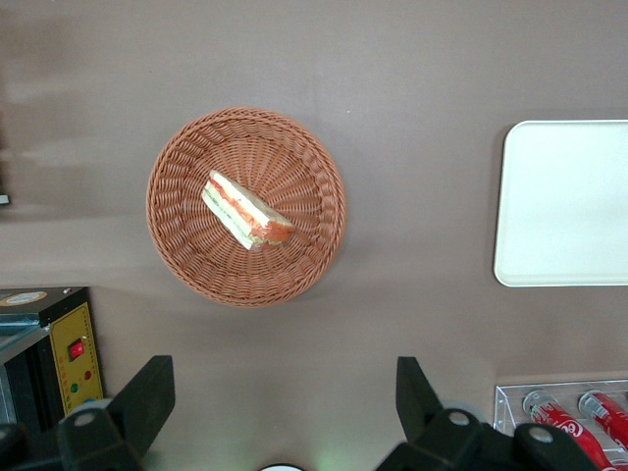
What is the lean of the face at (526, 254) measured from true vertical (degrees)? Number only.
90
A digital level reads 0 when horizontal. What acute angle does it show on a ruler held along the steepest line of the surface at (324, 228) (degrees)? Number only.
54
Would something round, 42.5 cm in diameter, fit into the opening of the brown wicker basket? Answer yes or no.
no
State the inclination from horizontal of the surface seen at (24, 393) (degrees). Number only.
8
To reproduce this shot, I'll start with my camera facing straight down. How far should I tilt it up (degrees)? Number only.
11
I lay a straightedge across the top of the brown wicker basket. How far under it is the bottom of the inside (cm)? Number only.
4.1
